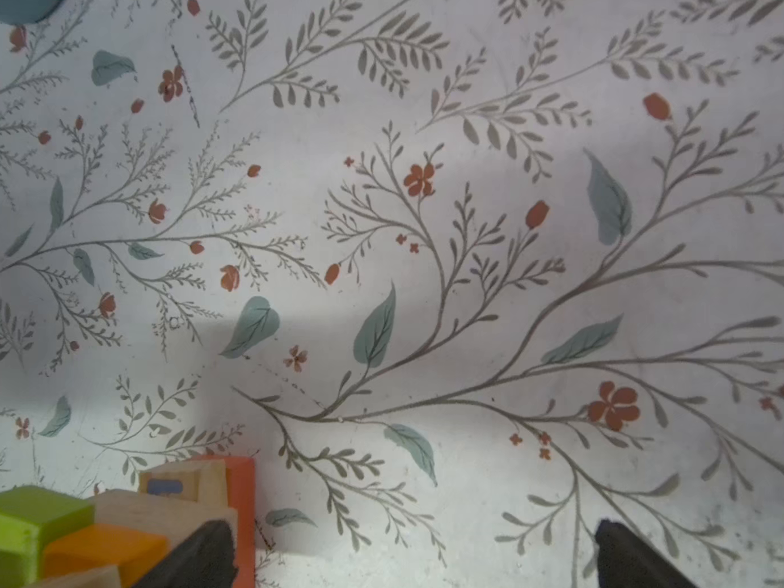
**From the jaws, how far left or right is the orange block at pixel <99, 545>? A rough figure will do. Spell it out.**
Three inches to the left.

